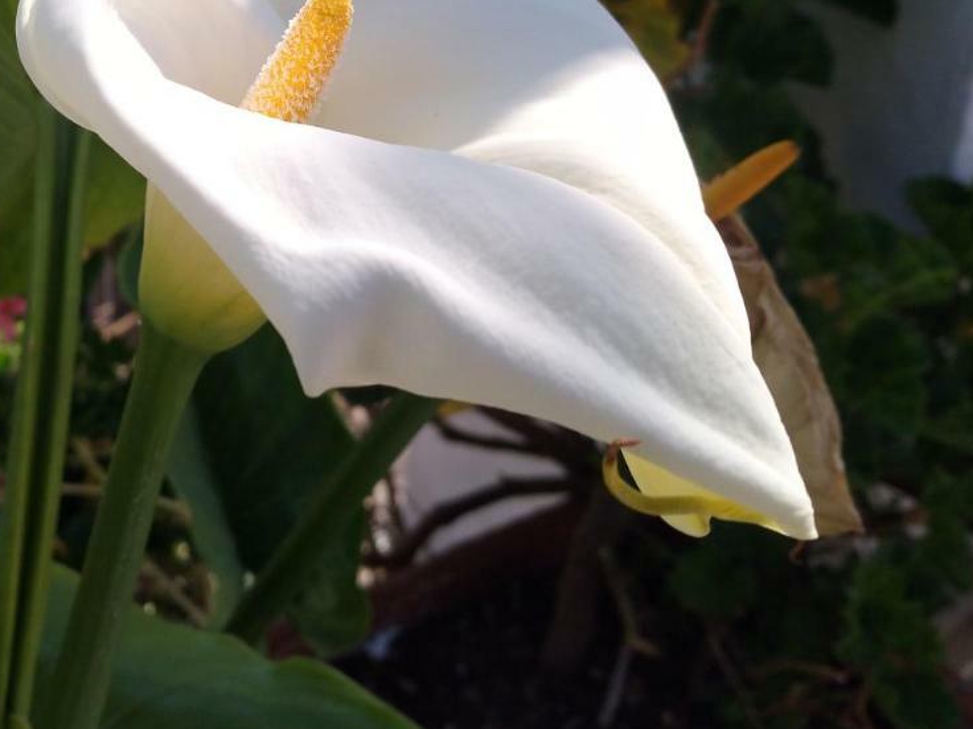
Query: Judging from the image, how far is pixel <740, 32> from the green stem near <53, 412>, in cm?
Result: About 30 cm, straight-line.
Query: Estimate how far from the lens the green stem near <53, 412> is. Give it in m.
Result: It's roughly 0.35 m from the lens.
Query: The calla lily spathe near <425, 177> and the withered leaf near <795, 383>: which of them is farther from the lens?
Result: The withered leaf sits farther back.
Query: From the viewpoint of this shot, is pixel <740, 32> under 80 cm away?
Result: yep
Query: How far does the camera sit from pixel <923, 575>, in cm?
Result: Close to 48 cm.
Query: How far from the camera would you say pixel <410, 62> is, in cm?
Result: Pixel <410, 62> sits about 32 cm away.
